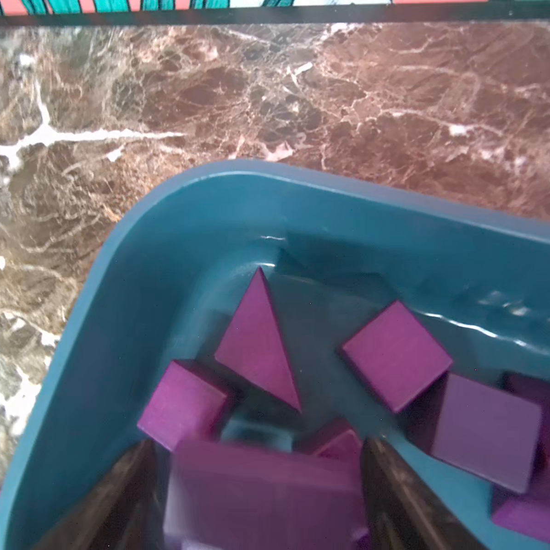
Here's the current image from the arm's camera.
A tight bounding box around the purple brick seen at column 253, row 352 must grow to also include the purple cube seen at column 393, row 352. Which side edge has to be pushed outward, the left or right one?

right

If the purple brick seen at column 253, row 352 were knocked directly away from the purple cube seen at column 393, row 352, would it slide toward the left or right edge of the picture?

left

